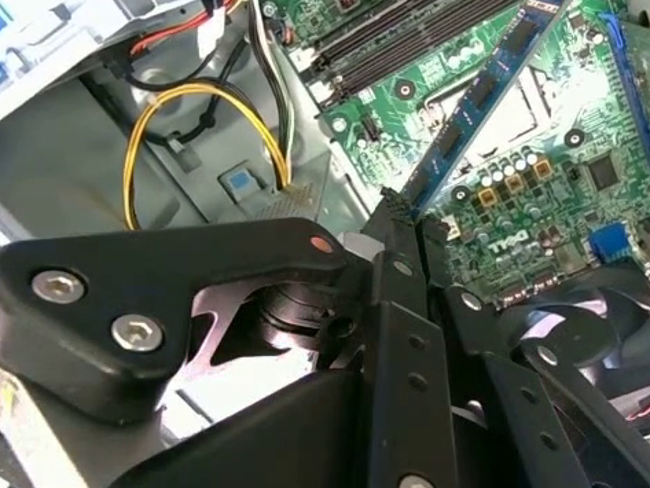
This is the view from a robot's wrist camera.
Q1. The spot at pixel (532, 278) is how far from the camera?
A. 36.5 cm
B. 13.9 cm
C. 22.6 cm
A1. A

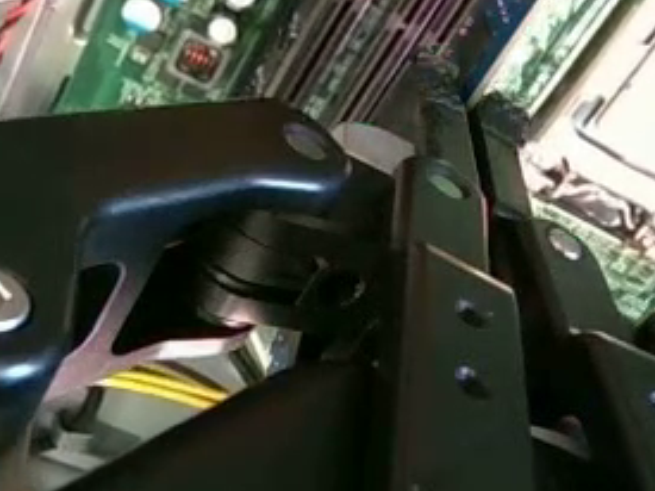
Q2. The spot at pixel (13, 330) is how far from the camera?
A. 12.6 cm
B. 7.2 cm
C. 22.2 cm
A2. B

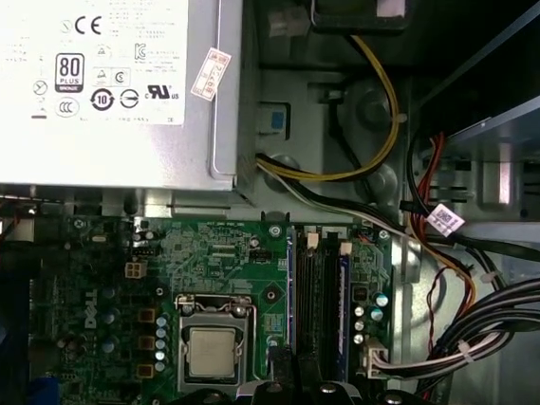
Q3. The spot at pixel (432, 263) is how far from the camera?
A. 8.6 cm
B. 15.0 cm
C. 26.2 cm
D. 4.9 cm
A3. C

